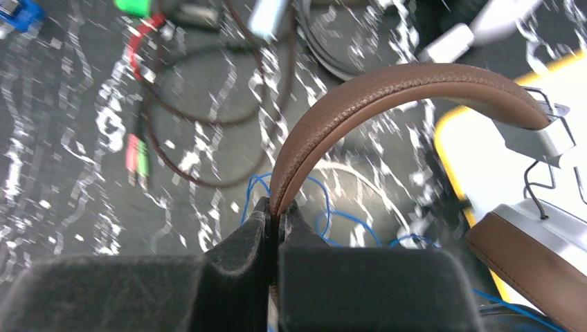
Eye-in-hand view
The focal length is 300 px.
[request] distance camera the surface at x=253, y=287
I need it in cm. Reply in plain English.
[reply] Looking through the camera, the surface at x=253, y=287 is about 6.2 centimetres away.
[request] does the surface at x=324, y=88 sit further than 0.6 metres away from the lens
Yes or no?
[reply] no
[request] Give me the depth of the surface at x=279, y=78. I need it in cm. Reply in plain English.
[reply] In camera coordinates, the surface at x=279, y=78 has a depth of 30.2 centimetres.
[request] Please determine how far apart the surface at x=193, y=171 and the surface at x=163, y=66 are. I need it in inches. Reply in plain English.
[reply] Going straight from the surface at x=193, y=171 to the surface at x=163, y=66 covers 4.5 inches.
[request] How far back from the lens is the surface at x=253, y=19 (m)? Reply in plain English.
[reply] Measured from the camera, the surface at x=253, y=19 is 0.299 metres away.
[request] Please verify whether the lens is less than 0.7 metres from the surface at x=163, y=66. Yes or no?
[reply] yes
